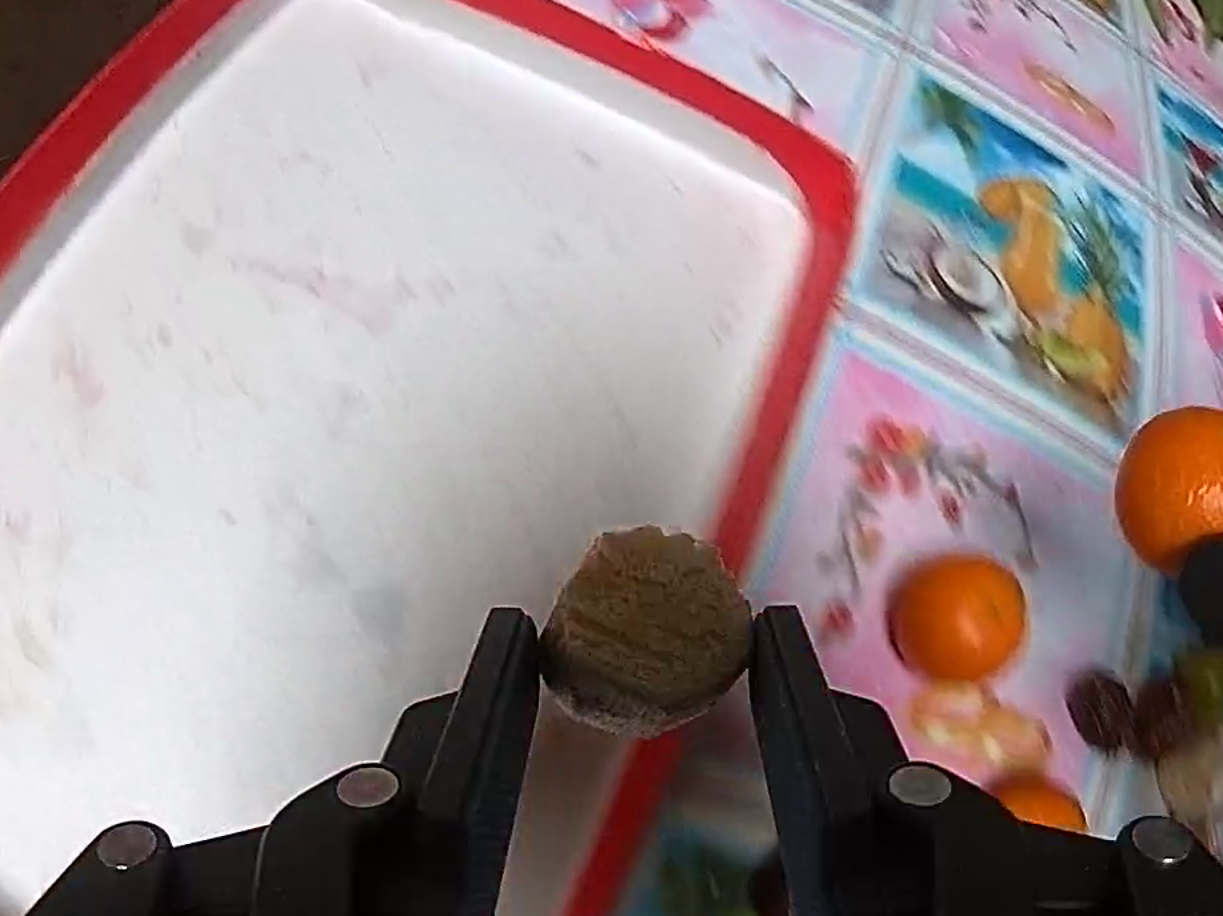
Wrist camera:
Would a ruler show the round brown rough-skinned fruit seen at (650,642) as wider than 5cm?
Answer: No
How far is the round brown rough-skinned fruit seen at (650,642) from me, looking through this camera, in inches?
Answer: 4.4in, roughly.
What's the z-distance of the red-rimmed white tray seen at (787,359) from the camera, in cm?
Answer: Looks like 22.4cm.
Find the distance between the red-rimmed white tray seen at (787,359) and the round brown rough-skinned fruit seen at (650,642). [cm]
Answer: Just about 12.8cm.
